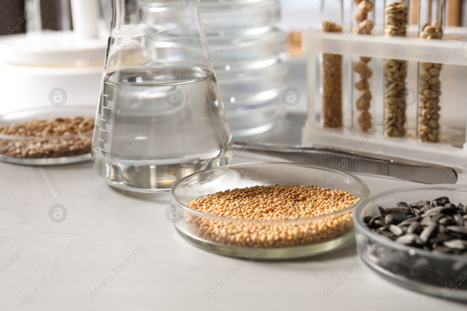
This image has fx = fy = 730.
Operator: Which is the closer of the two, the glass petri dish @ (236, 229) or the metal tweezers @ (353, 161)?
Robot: glass petri dish
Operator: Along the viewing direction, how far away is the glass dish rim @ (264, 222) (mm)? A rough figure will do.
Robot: 347
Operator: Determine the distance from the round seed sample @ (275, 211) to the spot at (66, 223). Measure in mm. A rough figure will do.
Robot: 115
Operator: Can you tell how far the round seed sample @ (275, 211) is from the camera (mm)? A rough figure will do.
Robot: 384
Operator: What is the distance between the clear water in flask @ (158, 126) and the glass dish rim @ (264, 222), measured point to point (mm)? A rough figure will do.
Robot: 97
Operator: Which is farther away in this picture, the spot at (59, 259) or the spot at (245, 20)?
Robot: spot at (245, 20)
